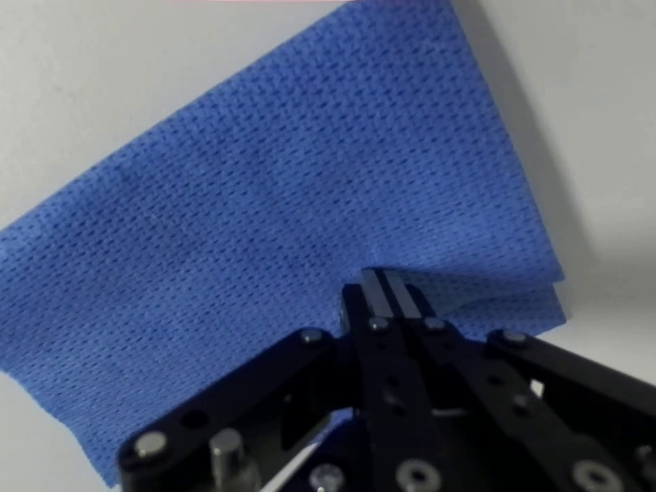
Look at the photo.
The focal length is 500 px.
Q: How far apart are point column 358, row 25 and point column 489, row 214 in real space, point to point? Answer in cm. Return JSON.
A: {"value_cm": 7.1}
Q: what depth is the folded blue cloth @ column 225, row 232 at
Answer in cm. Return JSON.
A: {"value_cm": 16.0}
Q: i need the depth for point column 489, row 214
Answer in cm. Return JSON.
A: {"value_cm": 16.4}
